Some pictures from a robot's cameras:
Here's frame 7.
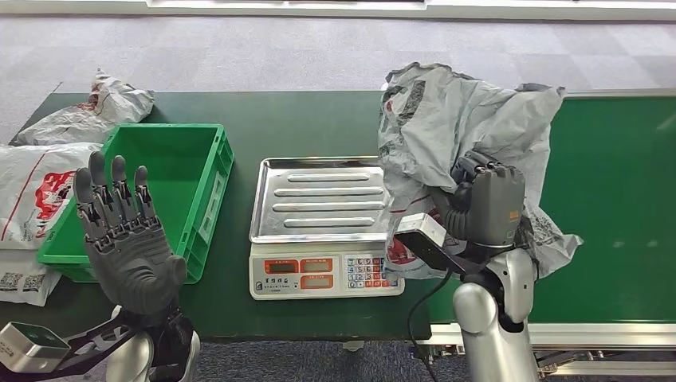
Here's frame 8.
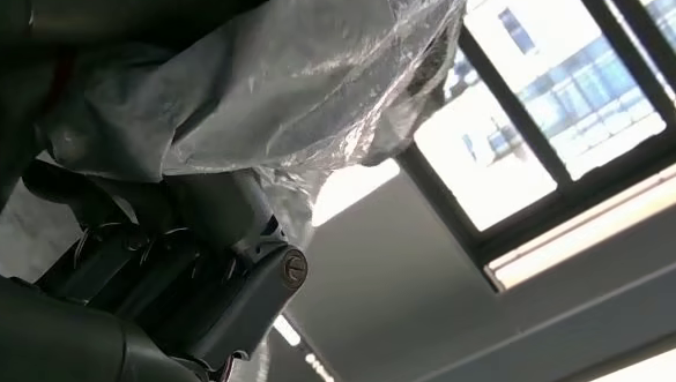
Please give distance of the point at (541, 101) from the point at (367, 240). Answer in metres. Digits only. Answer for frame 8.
1.60
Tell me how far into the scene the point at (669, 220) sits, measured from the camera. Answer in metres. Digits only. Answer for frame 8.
3.75
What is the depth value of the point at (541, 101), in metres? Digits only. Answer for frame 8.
3.77
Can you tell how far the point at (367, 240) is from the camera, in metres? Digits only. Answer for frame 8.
3.94
